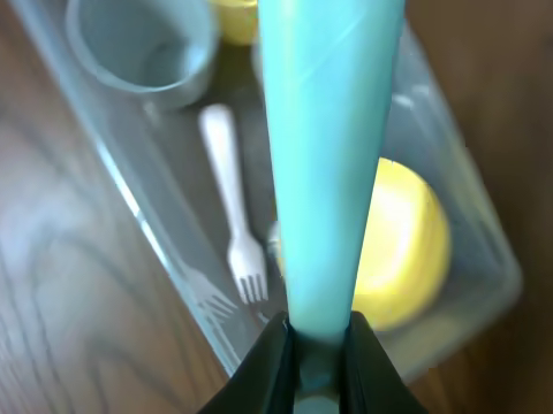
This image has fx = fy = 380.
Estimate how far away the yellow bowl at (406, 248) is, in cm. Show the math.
Actual span: about 10.4 cm
Opposite edges: (393, 327), (419, 177)
Span in the image = sqrt((419 - 393)^2 + (327 - 177)^2) = 152 px
Depth = focal length * actual span / span in the image = 380 * 10.4 / 152 = 26.0 cm
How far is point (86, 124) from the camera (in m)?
0.29
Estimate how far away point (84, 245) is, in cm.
28.6
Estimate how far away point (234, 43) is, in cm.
30.0
